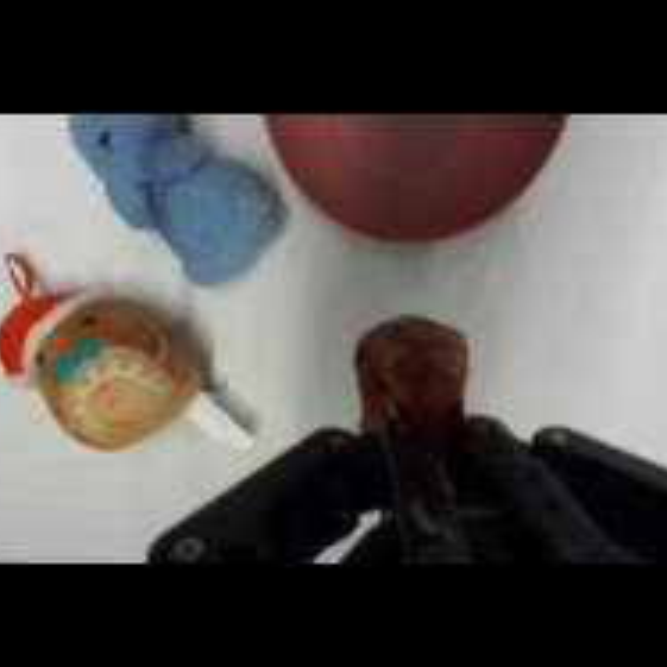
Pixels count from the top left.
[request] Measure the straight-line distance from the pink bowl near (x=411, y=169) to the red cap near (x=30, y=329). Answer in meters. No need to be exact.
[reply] About 0.28 meters.
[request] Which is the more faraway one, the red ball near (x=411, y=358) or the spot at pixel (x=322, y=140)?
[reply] The spot at pixel (x=322, y=140).
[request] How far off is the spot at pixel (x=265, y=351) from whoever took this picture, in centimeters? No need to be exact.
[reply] About 35 centimeters.
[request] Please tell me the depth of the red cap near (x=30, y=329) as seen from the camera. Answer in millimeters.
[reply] About 288 millimeters.
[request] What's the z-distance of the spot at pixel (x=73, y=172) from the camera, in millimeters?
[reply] About 318 millimeters.
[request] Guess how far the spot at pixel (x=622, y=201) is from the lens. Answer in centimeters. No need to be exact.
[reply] About 31 centimeters.
